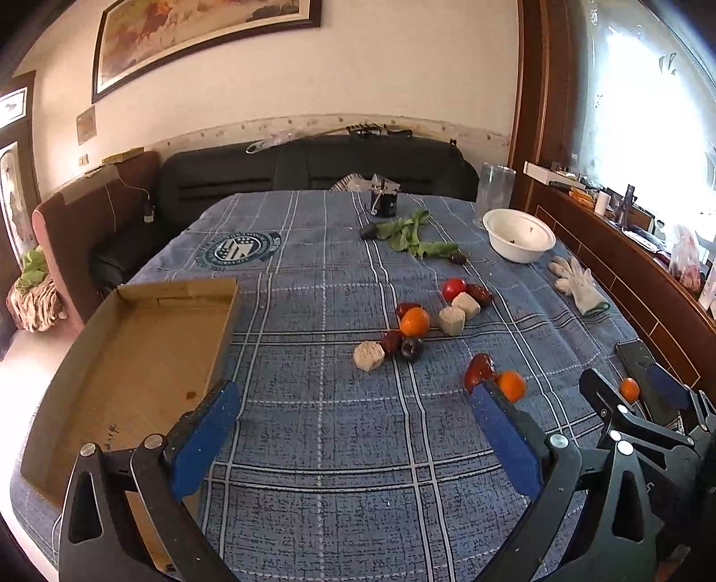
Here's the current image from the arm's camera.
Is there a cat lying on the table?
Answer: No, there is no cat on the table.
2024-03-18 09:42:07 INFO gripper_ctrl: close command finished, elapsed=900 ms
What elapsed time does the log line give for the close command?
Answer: 900 ms
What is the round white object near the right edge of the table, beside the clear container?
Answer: A bowl
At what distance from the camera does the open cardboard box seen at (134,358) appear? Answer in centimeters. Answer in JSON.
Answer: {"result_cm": 23}
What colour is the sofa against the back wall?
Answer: Black
